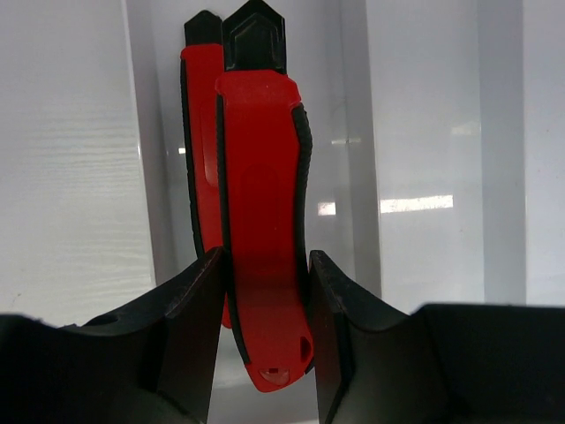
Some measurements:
<question>So how far away from us is the red cutter at (261,221) in this picture? (in centimetres) Leave out the unit.</question>
<answer>11.5</answer>
<question>In this picture, how far from the camera is the spot at (237,326)? (in centimetres) Leave out the unit.</question>
<answer>12.9</answer>
<question>Given the spot at (166,401) and the spot at (410,118), return the one farther from the camera.</question>
<answer>spot at (410,118)</answer>
